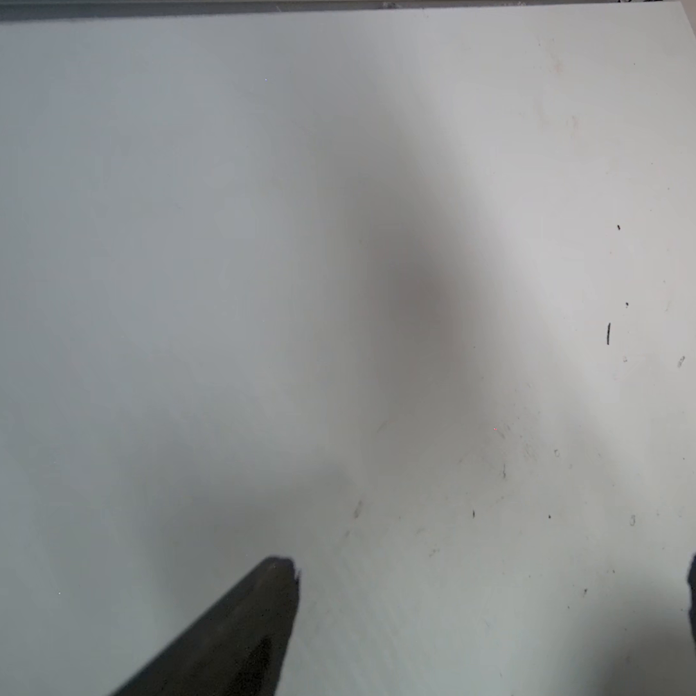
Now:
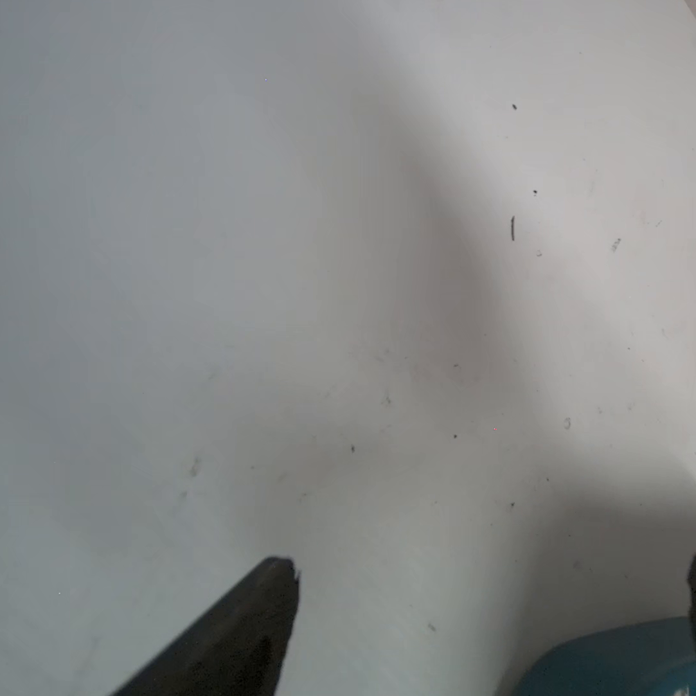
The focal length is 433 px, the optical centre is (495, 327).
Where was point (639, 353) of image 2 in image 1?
[691, 464]
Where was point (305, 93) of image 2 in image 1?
[475, 190]
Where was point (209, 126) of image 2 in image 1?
[406, 207]
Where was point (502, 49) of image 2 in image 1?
[614, 176]
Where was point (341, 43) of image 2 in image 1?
[504, 152]
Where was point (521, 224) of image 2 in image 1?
[615, 331]
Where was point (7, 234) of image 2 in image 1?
[255, 275]
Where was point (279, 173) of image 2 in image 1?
[449, 255]
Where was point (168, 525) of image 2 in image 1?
[331, 560]
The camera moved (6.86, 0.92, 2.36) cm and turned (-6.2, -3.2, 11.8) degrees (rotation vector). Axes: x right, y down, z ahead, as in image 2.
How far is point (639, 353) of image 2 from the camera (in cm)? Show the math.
Match in image 1: (691, 464)
Lens distortion: small, but non-square pixels can throw off triangulation
Estimated depth ≈ 25.4 cm
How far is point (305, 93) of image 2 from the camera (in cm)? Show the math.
Match in image 1: (475, 190)
Lens distortion: small, but non-square pixels can throw off triangulation
Estimated depth ≈ 18.8 cm
